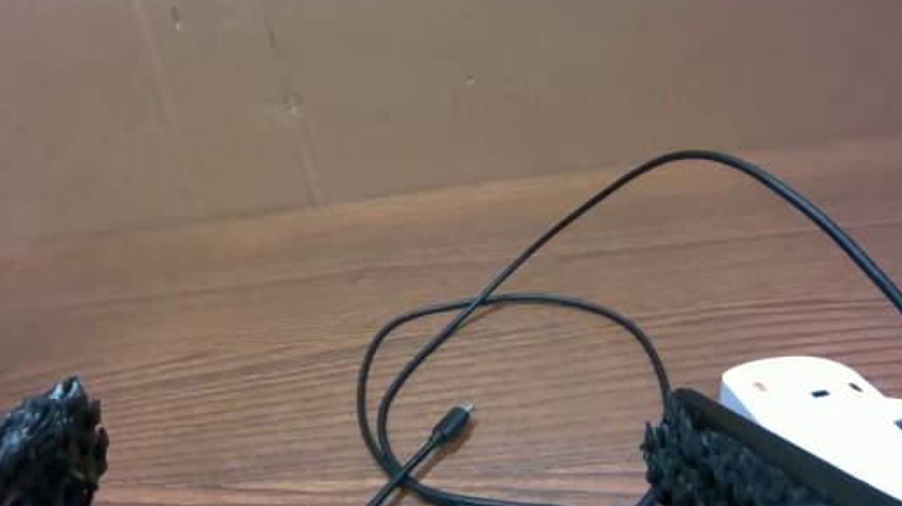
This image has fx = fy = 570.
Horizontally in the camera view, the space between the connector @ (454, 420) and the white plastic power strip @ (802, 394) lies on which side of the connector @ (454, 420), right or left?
Right
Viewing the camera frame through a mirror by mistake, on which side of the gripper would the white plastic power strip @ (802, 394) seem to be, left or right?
Left
